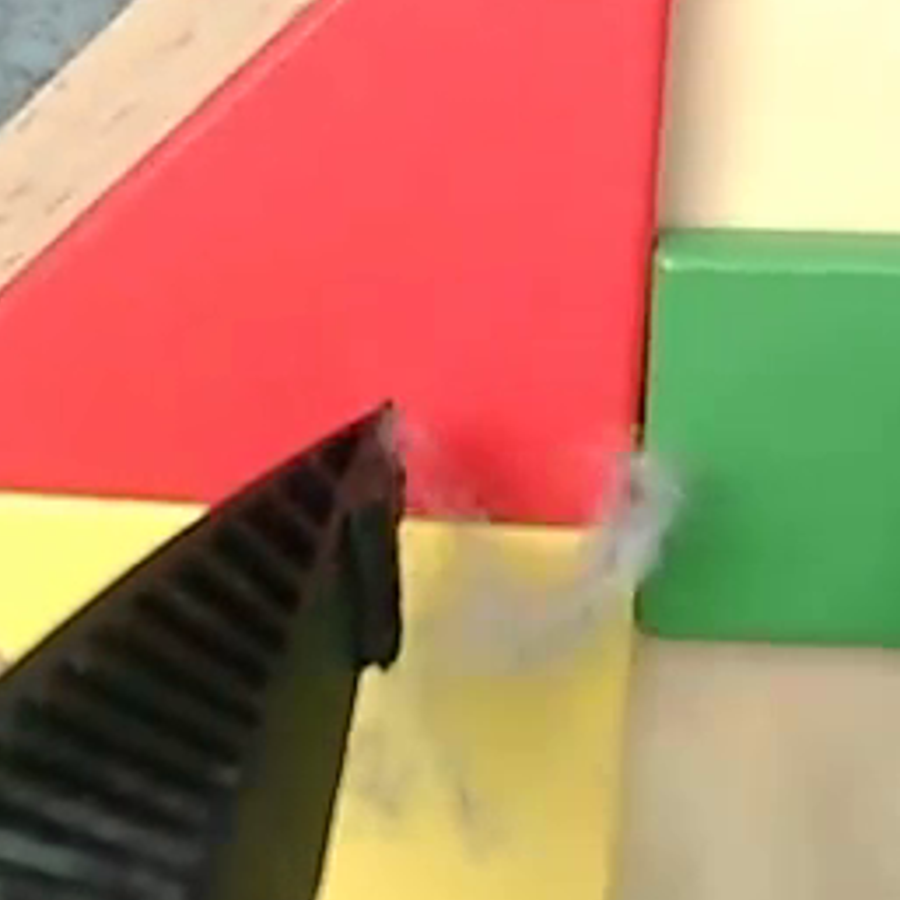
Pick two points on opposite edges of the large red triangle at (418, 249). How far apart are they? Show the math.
Physical size ≈ 4.2 cm
Edges: (247, 64), (610, 457)
Size in the image = √((610 - 247)² + (457 - 64)²) = 535 px
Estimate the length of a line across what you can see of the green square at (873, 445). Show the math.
Physical size ≈ 3.4 cm
Edges: (866, 645), (881, 235)
Size in the image = √((881 - 866)² + (645 - 235)²) = 410 px
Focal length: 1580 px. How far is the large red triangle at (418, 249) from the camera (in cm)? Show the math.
Distance = focal length × physical size / size in the image = 1580 × 4.2 / 535 = 12.4 cm
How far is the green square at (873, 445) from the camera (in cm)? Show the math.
Distance = focal length × physical size / size in the image = 1580 × 3.4 / 410 = 13.1 cm
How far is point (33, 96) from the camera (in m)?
0.131
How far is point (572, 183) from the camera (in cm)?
12.0
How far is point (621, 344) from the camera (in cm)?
12.3
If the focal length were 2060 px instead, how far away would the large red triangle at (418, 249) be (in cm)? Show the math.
Distance = focal length × physical size / size in the image = 2060 × 4.2 / 535 = 16.2 cm
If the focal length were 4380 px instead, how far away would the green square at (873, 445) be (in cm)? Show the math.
Distance = focal length × physical size / size in the image = 4380 × 3.4 / 410 = 36.3 cm
